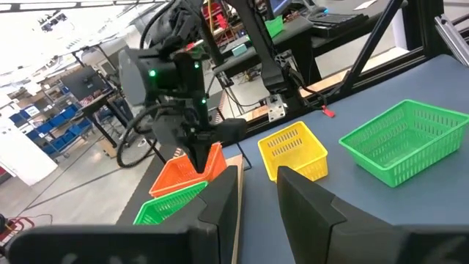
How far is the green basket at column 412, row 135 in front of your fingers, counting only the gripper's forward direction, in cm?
Roughly 30.9cm.
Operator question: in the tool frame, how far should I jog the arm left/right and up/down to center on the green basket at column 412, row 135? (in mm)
The alignment correction needed for the green basket at column 412, row 135 in the gripper frame is 312mm to the right and 93mm down.
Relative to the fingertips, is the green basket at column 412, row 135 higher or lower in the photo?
In the photo, the green basket at column 412, row 135 appears higher than the fingertips.
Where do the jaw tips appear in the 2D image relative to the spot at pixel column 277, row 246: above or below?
The jaw tips appear above the spot at pixel column 277, row 246 in the 2D image.
